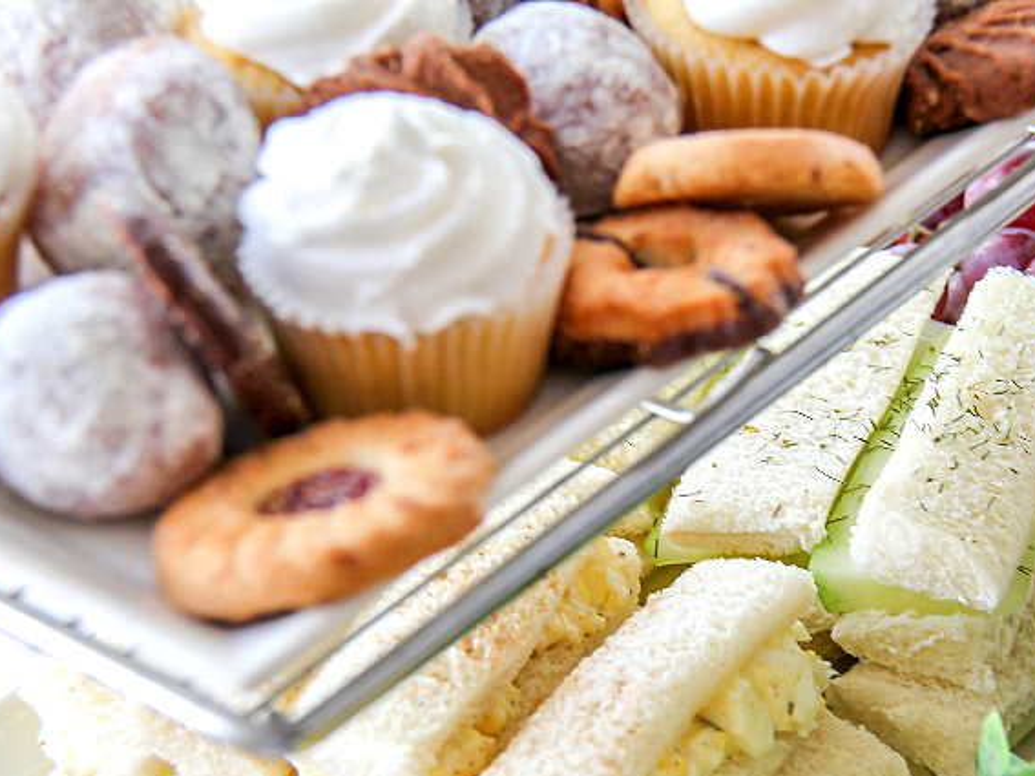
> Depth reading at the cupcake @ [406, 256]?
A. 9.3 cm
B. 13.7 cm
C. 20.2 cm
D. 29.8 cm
D.
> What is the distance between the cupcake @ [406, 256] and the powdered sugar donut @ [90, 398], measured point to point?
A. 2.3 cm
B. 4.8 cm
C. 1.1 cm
B.
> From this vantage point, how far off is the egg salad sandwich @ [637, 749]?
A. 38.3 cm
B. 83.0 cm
A.
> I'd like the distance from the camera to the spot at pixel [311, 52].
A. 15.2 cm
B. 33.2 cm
B.
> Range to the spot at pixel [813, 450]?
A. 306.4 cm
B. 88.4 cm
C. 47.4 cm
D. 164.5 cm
C.
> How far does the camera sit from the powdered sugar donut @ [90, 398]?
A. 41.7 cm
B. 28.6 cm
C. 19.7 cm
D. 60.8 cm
B.
